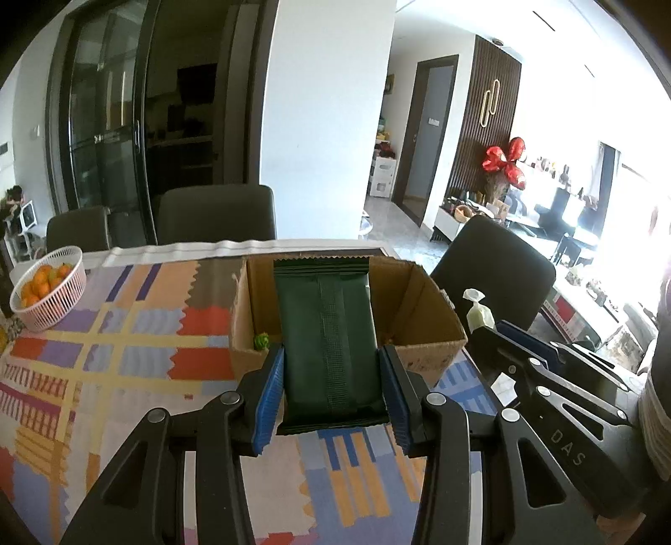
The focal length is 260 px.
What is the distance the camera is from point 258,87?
921mm

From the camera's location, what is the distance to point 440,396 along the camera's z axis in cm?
7.7

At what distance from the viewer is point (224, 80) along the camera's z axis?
1.020 m

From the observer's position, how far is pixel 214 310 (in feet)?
1.399

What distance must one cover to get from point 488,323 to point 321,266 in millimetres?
110

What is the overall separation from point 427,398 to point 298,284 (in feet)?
0.269

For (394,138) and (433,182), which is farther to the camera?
(394,138)

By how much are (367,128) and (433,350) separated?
4.226 ft

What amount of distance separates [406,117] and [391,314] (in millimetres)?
3437

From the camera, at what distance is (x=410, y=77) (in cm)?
251.6

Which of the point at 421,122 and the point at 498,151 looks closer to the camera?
the point at 498,151

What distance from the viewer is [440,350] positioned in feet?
0.748

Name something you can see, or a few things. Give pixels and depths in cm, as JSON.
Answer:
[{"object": "open cardboard box", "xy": [424, 310], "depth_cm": 32.4}, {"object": "dark green snack packet", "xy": [327, 340], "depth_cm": 11.6}, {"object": "patterned tablecloth", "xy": [126, 356], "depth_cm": 30.7}, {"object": "candy", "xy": [478, 312], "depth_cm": 14.6}]

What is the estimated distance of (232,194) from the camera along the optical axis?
2.229 ft

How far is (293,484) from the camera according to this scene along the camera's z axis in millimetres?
223

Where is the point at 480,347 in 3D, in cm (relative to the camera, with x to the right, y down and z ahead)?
(8.8, 3.7, 13.1)

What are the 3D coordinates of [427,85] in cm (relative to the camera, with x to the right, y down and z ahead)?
(125.1, -261.3, 245.3)

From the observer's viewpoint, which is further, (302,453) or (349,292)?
(302,453)
